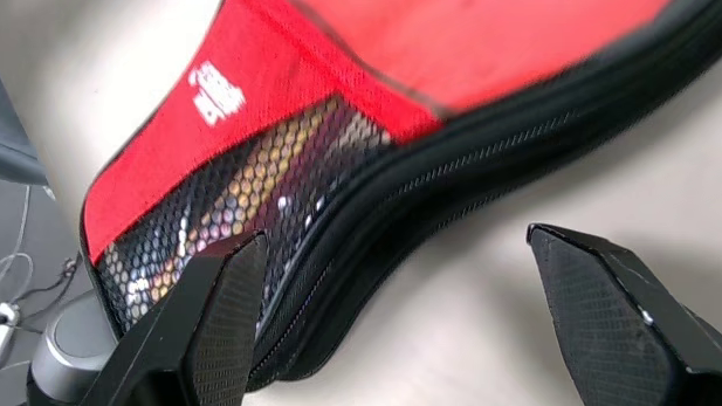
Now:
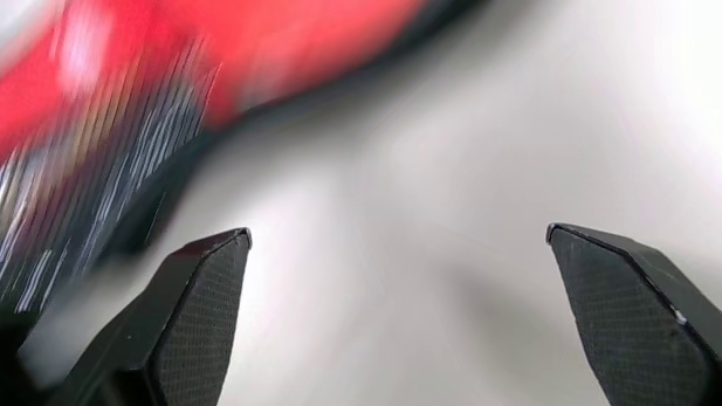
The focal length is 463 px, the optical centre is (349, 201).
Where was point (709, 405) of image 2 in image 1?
on the gripper
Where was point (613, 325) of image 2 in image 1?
on the gripper
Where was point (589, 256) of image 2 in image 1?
on the gripper
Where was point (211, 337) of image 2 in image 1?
on the gripper
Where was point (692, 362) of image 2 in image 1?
on the gripper
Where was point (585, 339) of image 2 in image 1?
on the gripper
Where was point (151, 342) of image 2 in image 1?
on the gripper
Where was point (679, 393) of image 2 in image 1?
on the gripper
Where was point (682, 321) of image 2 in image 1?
on the gripper
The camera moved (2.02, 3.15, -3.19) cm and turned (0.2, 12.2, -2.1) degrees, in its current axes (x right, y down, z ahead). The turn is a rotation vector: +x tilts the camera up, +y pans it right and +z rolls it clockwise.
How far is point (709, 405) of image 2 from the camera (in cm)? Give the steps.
Same point in image 1: it moves with the camera, so can't triangulate
Estimated depth ≈ 6.1 cm
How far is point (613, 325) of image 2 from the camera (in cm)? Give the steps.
Same point in image 1: it moves with the camera, so can't triangulate
Estimated depth ≈ 8.0 cm
